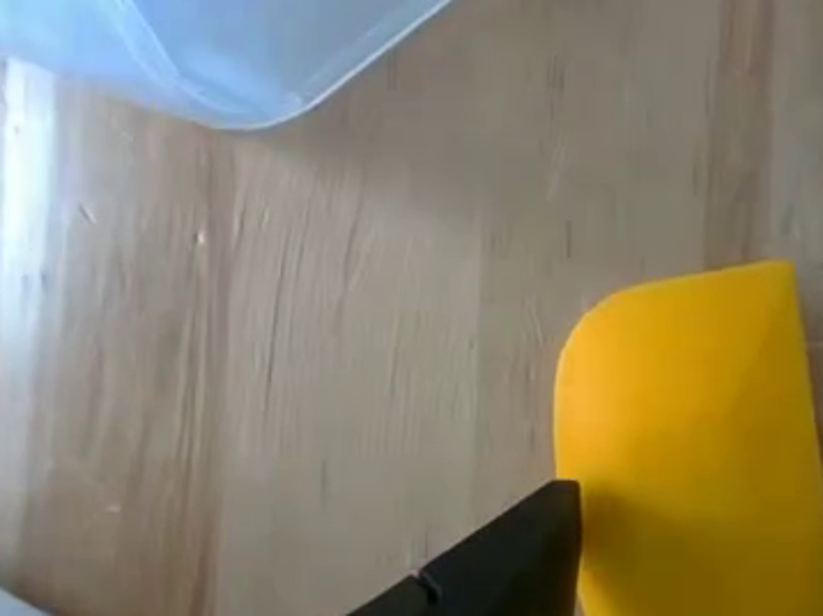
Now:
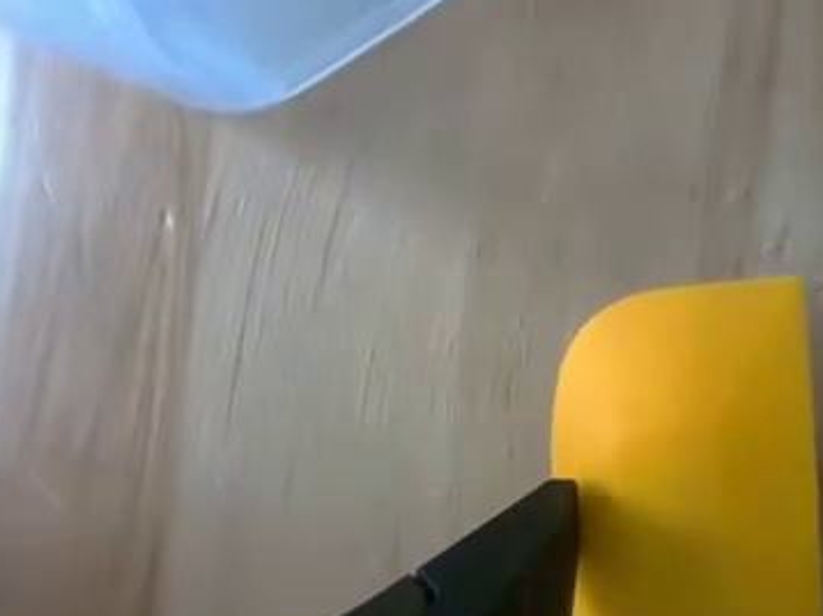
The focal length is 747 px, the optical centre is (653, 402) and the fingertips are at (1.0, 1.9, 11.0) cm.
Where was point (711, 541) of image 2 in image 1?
[718, 536]
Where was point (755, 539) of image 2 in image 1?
[762, 532]
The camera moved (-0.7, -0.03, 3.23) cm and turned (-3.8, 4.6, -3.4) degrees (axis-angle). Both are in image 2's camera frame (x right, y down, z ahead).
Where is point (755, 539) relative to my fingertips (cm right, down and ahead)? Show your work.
Match in image 1: (762, 532)
Lens distortion: small
Without the rotation = (762, 532) rotated by (3.8, -4.6, 3.4) degrees = (694, 485)
Shift in x = 694 - 755 = -61 px
Pixels from centre = 694 - 653 = 41 px
Depth = (focal length * move right - pixels from centre * move ahead) / shift = (747 * (-0.7) - 41 * 3.23) / (-61) = (-522.9 - 132.43) / (-61) = -655.33 / (-61) = 10.7 cm
Right of the camera = (x - centre x) * depth / focal length = (755 - 653) * 10.7 / 747 = 1.5 cm
Down from the camera = (y - centre y) * depth / focal length = (539 - 402) * 10.7 / 747 = 2.0 cm
From the fingertips = (right, down, depth) - fingertips = (1.5, 2.0, 10.7) - (1.0, 1.9, 11.0) = (0.5, 0.1, -0.3) cm
Between the fingers? yes
